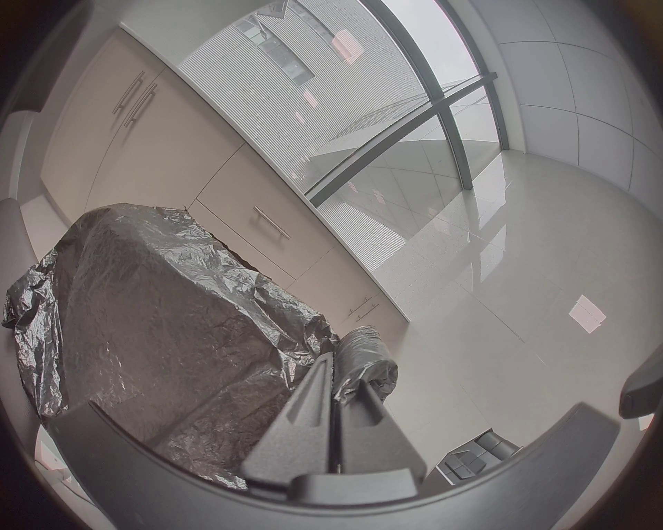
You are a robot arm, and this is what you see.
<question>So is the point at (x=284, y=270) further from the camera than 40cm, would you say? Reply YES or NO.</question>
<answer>YES.</answer>
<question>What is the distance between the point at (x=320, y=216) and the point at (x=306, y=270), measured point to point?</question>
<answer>20.9cm.</answer>
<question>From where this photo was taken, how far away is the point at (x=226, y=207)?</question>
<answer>47.9cm.</answer>
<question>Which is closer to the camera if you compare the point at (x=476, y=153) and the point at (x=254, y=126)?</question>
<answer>The point at (x=254, y=126).</answer>
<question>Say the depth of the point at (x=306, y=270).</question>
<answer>67.7cm.</answer>
